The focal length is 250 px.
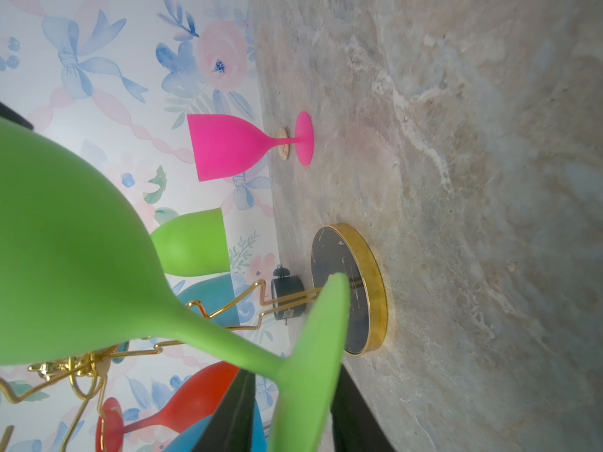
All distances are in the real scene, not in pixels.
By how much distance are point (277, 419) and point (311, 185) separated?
343 millimetres

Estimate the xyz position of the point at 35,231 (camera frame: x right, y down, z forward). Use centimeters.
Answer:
(-7.6, 0.1, 6.9)

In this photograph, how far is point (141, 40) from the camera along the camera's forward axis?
552mm

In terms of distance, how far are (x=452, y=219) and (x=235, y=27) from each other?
670 mm

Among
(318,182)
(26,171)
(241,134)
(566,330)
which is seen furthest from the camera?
(318,182)

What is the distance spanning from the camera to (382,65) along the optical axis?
0.727ft

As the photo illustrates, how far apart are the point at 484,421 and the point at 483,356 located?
0.05m

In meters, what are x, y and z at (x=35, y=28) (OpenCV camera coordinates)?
(-0.527, -0.366, 0.490)

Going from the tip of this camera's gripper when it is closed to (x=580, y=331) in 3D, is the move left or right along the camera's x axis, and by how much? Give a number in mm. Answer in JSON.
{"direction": "right", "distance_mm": 137}

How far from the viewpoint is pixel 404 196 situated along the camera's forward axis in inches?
8.64

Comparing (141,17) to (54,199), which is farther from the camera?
(141,17)

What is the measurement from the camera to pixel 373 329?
26.3 cm

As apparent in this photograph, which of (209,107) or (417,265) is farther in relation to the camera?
(209,107)

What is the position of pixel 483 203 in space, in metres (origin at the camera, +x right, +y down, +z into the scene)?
(0.110, -0.012, 0.159)

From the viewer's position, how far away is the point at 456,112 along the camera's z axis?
167 mm

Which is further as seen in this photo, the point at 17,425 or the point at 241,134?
the point at 17,425

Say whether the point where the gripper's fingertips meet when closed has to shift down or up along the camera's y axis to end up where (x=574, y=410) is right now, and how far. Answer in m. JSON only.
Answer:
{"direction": "down", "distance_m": 0.033}

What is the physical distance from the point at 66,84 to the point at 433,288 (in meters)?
0.75

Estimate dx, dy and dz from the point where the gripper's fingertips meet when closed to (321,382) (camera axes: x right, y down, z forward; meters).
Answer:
(0.010, -0.011, -0.021)

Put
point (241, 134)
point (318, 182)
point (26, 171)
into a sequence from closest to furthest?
1. point (26, 171)
2. point (241, 134)
3. point (318, 182)

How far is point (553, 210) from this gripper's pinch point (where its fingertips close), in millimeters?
145

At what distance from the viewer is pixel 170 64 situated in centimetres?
57.6

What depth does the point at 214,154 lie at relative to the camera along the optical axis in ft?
1.05

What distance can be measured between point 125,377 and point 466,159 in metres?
0.82

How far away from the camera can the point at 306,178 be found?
1.358ft

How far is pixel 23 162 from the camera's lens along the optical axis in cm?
7.4

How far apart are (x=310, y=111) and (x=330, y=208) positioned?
5.31 inches
